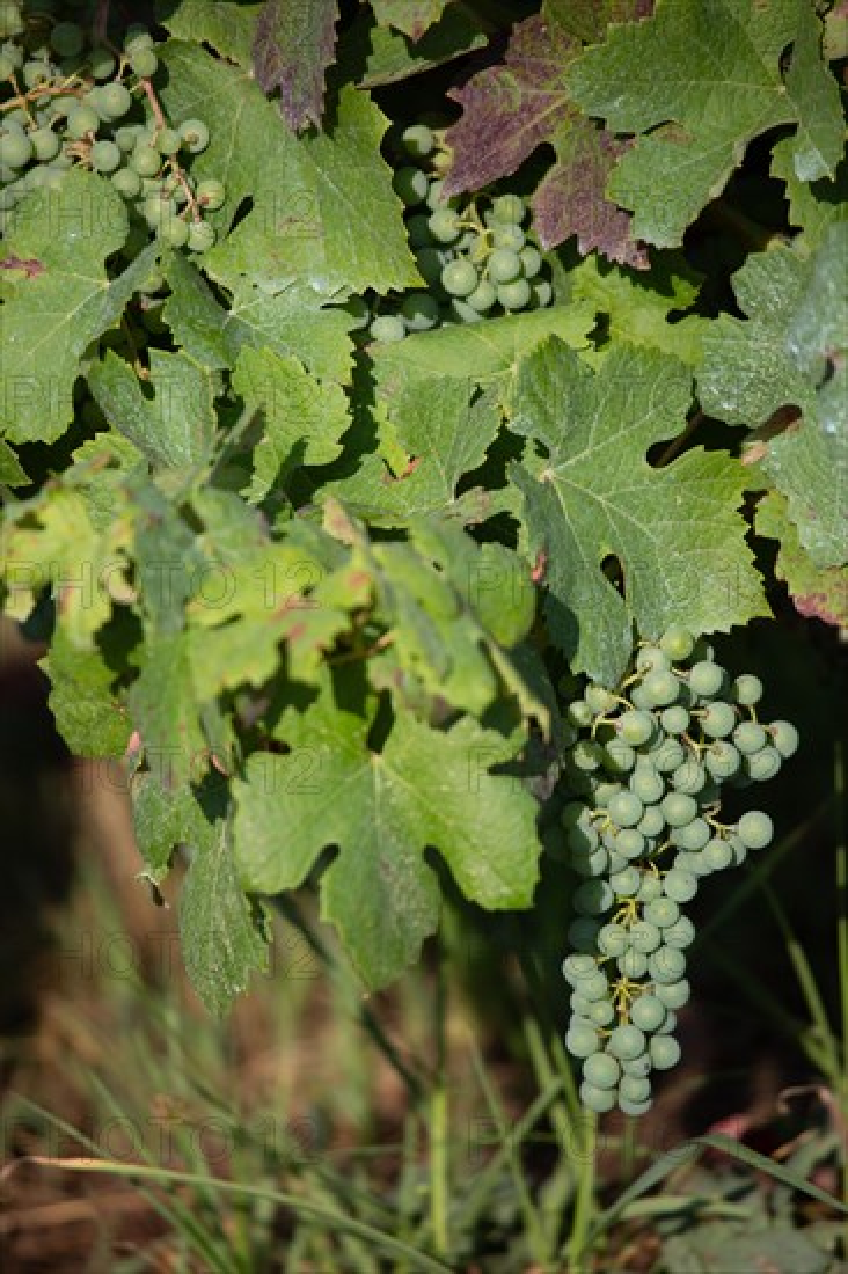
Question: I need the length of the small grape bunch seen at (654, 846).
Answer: 166 millimetres, roughly.

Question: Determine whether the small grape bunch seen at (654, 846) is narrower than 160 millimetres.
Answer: Yes

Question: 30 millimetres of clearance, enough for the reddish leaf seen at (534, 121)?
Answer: No

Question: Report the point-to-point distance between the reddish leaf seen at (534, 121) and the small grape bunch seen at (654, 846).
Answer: Somewhere around 257 millimetres.

